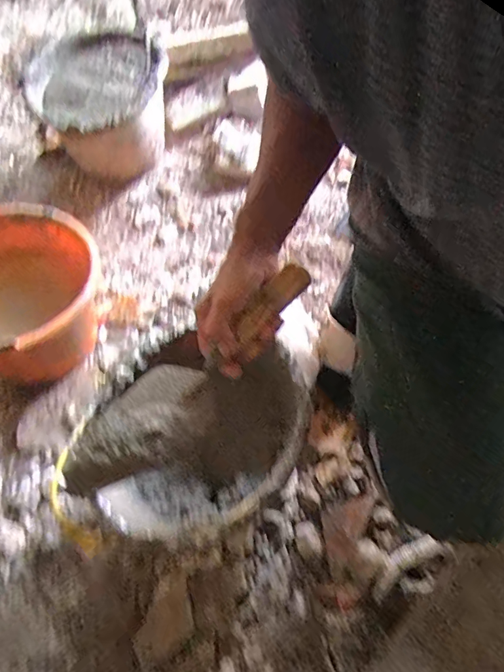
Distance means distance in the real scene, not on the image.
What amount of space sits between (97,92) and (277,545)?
85.3cm

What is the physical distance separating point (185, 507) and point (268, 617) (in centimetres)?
21.8

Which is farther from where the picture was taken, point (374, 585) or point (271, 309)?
point (374, 585)

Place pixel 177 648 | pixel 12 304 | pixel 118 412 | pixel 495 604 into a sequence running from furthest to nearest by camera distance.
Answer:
pixel 12 304
pixel 177 648
pixel 495 604
pixel 118 412

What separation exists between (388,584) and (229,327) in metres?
0.474

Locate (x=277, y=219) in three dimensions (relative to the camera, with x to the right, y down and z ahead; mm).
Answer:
(25, -113, 439)

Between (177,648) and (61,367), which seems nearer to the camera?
(177,648)

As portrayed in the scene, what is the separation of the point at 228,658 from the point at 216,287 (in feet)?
1.722

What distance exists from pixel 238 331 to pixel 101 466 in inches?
7.02

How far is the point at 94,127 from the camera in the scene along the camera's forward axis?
801mm

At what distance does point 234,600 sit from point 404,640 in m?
0.229

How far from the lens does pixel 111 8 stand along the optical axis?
49.42 inches

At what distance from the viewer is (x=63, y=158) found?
100.2 centimetres

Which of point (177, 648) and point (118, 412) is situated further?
point (177, 648)

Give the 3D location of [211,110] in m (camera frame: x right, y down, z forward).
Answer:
(-0.091, -0.512, 1.025)

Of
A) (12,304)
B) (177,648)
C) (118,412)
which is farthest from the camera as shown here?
(12,304)

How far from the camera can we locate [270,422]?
0.636 meters

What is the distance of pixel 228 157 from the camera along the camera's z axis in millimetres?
919

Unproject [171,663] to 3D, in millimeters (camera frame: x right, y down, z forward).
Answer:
(-110, 447, 616)

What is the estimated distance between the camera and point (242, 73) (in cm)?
99.1

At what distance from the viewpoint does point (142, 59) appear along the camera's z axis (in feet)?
2.844

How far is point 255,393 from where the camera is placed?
2.036 ft

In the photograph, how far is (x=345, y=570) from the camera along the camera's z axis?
656 mm
